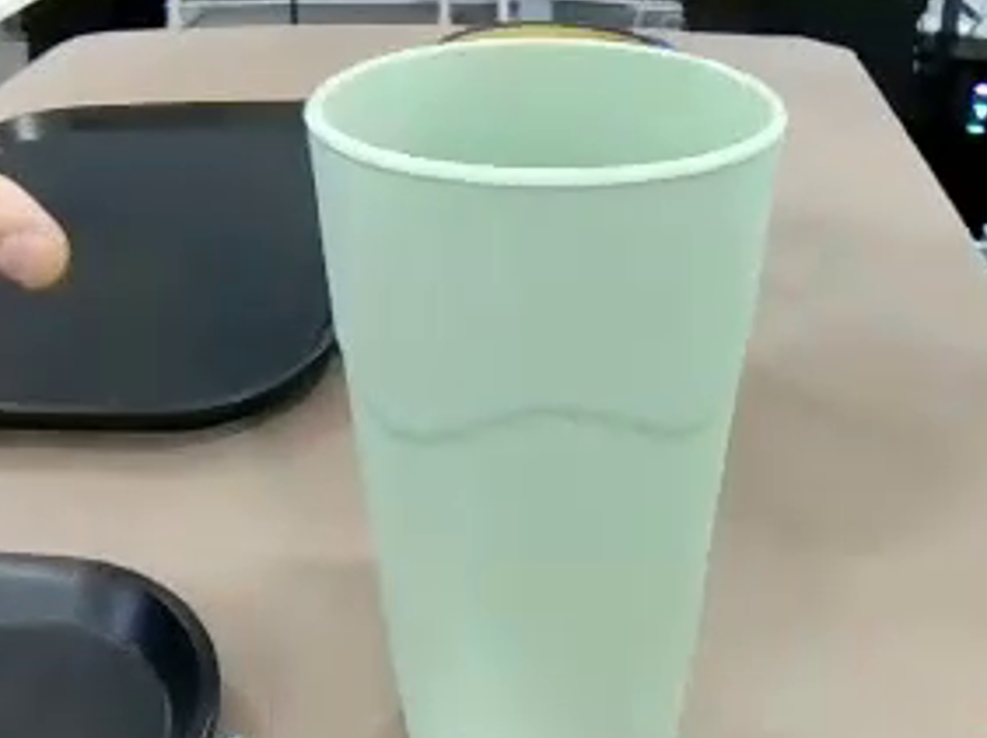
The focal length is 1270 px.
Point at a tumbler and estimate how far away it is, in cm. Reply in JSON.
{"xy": [540, 428], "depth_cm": 21.5}
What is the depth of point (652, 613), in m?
0.254
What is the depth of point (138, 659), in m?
0.316
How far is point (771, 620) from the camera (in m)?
0.348
